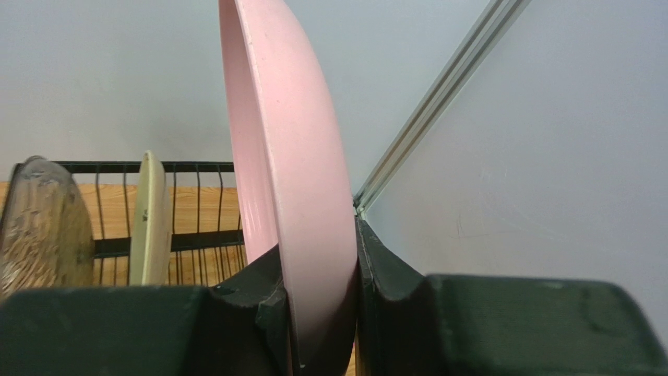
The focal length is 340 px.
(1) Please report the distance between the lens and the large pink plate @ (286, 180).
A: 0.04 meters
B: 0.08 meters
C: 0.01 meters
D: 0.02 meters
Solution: B
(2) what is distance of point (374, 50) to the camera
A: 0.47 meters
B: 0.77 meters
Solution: A
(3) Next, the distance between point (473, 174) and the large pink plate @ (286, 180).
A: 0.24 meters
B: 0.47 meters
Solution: B
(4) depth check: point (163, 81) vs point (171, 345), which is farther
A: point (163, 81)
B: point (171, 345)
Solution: A
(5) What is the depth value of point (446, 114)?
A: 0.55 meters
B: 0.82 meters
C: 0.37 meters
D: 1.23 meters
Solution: A
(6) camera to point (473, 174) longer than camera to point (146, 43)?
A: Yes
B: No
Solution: A
